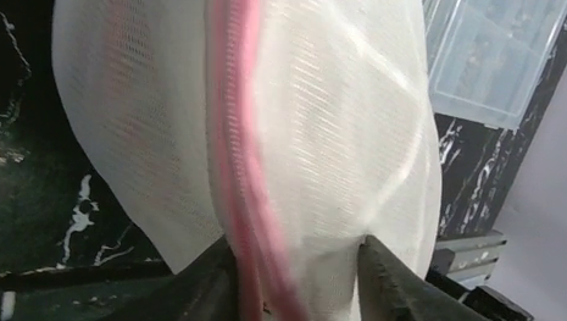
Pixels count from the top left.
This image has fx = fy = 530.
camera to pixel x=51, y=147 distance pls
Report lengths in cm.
21.0
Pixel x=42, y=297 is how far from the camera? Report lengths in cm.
23.6
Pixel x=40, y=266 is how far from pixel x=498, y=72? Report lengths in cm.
33.2
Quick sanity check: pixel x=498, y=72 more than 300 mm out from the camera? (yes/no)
yes
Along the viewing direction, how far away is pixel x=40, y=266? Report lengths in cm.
22.7
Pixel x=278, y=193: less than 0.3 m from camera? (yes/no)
yes
